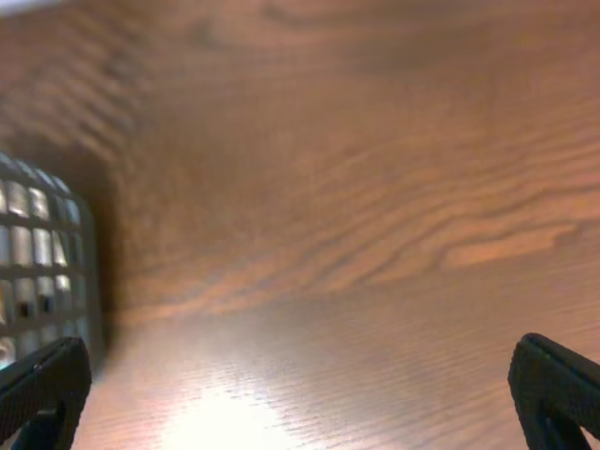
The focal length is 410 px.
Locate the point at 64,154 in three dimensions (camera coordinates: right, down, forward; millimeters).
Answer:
(-238, -71, 406)

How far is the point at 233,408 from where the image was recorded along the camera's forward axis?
372 millimetres

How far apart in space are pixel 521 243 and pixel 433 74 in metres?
0.173

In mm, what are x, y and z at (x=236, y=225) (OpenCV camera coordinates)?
(-60, 1, 384)

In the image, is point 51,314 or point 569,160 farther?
point 569,160

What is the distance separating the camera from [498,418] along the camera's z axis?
0.349 meters

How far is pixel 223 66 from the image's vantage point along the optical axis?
1.301ft

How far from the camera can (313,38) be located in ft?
1.278

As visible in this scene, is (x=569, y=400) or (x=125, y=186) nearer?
(x=569, y=400)

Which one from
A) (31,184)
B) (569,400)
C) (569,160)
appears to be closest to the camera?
(569,400)

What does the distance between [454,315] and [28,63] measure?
0.492 m

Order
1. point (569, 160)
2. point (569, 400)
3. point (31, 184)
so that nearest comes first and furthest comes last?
point (569, 400), point (31, 184), point (569, 160)

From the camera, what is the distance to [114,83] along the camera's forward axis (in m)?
0.407

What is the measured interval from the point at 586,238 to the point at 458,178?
12.1 centimetres

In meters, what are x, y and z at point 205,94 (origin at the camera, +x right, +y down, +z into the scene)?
(-0.092, -0.128, 0.396)

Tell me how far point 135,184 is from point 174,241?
70 millimetres

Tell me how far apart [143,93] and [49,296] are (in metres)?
0.214

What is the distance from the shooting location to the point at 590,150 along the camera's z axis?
14.07 inches

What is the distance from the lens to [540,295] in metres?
0.353

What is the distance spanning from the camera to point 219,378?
1.231 feet

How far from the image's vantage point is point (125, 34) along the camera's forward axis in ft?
1.343

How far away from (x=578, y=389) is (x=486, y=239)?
31.2cm

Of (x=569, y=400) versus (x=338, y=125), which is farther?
(x=338, y=125)
